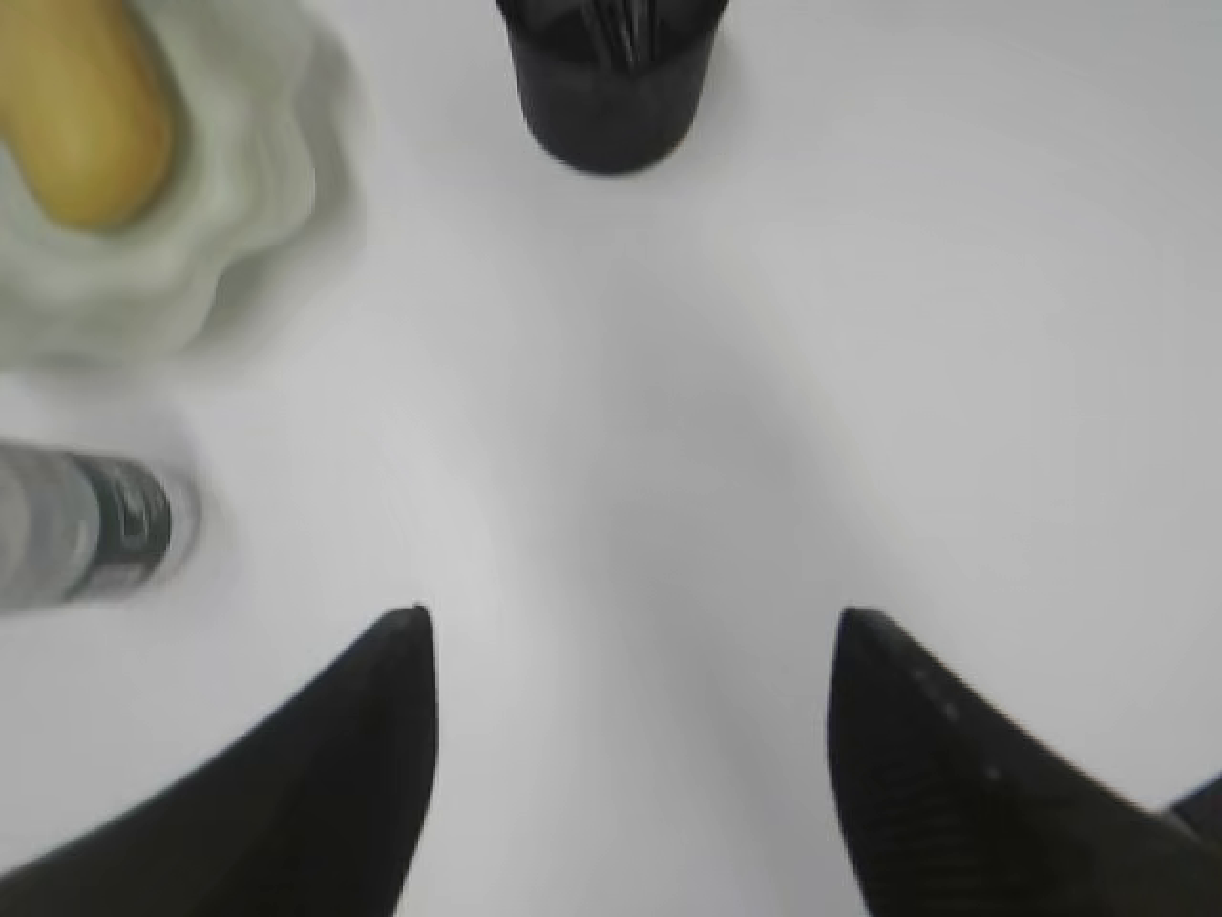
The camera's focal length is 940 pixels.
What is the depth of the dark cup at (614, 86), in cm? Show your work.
Actual span ≈ 7.0 cm
Endpoints: (518, 86), (701, 86)
Span in the image = 701 − 518 = 183 px
Distance = focal length × actual span / span in the image = 940 × 7.0 / 183 = 36.0 cm
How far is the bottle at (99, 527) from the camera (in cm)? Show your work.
Actual span ≈ 4.7 cm
Endpoints: (99, 457), (99, 597)
Span in the image = 597 − 457 = 140 px
Distance = focal length × actual span / span in the image = 940 × 4.7 / 140 = 31.6 cm
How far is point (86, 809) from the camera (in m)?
0.376
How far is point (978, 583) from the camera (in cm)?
38.9
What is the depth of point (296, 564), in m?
0.385
